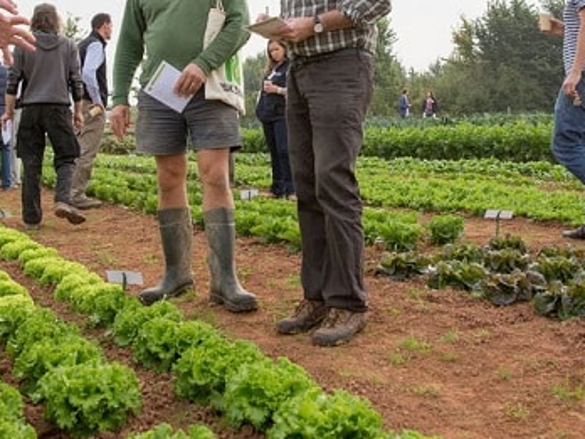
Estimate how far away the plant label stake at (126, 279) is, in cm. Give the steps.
Edges: (106, 279), (143, 279)
Physical span ≈ 21.7 cm
Span in pixels = 143 - 106 = 37 px
Focal length ≈ 770 px
Distance = focal length · physical span / span in pixels = 770 · 21.7 / 37 = 451.6 cm
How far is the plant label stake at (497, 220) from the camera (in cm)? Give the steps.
Edges: (483, 216), (513, 216)
Physical span ≈ 24.0 cm
Span in pixels = 513 - 483 = 30 px
Distance = focal length · physical span / span in pixels = 770 · 24.0 / 30 = 616.0 cm
